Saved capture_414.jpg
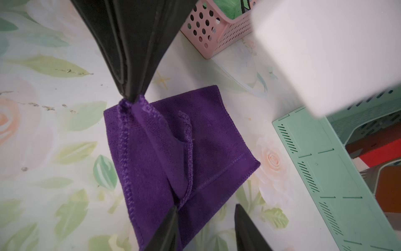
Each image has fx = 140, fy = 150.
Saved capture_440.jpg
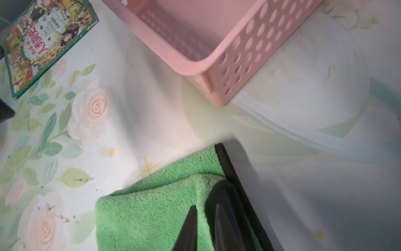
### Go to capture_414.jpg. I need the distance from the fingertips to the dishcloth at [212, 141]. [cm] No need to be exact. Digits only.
13

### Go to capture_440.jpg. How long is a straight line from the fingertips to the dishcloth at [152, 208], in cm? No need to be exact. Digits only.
7

